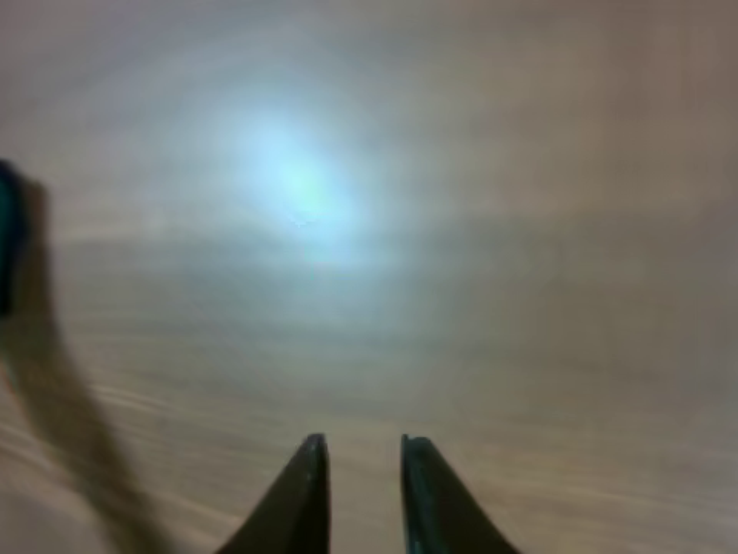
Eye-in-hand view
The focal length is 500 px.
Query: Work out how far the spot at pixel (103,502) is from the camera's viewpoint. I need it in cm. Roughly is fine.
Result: 47 centimeters
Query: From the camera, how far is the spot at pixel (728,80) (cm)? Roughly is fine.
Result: 23 centimeters
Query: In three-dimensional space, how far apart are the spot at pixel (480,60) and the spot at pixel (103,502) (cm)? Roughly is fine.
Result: 49 centimeters
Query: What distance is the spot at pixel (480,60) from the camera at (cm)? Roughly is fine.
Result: 28 centimeters
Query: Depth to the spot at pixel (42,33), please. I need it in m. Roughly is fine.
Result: 0.48 meters
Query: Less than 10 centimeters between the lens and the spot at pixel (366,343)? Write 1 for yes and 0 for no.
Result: 0
